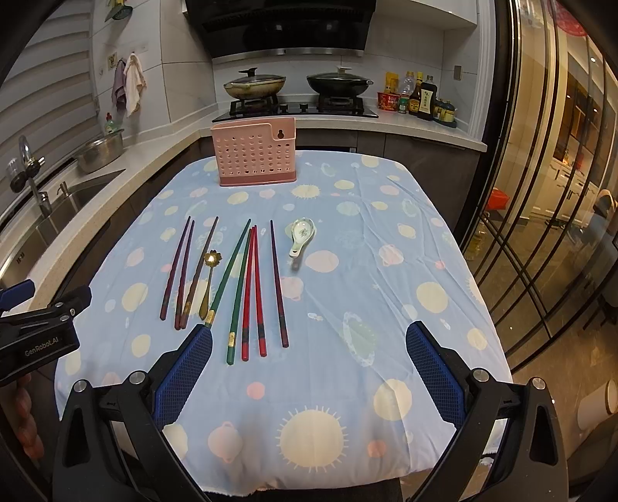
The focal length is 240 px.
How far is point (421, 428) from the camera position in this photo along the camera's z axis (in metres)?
0.18

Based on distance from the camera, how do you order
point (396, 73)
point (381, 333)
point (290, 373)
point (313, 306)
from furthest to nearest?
1. point (396, 73)
2. point (313, 306)
3. point (381, 333)
4. point (290, 373)

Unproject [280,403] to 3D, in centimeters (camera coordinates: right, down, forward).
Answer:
(-3.0, 14.5, 21.0)

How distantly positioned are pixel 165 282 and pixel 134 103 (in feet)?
3.15

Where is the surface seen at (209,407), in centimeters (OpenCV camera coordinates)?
(-10.6, 15.4, 19.9)

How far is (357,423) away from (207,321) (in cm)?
20.8

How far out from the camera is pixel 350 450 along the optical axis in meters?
0.17

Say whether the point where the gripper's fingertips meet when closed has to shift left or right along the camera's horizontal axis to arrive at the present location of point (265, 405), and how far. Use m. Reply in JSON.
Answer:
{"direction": "left", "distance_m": 0.046}

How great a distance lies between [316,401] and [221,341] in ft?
0.42

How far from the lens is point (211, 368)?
232mm

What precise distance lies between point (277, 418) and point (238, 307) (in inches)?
5.79

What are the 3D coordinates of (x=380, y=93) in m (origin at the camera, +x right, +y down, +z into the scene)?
(0.396, -0.938, 1.070)

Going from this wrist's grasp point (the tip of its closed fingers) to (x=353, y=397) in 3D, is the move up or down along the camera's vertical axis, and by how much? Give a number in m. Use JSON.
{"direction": "down", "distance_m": 0.104}

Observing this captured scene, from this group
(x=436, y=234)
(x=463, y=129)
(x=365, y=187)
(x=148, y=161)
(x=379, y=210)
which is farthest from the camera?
(x=463, y=129)

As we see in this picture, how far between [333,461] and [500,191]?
172.9cm

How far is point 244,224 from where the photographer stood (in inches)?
16.50

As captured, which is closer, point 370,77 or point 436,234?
point 436,234

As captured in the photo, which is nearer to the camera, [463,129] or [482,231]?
[463,129]

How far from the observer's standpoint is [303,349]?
256 mm

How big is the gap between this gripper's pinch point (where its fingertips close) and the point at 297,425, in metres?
0.14

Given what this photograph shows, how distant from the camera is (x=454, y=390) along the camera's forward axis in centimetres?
6.4

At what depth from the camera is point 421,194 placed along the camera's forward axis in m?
0.52

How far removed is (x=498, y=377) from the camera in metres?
0.21

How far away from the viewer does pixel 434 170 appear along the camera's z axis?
3.147 ft

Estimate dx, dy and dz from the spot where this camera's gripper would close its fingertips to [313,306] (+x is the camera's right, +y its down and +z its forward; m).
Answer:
(0.002, 0.022, 0.169)

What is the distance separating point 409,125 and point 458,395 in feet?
3.52

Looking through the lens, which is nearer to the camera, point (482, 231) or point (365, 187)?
point (365, 187)
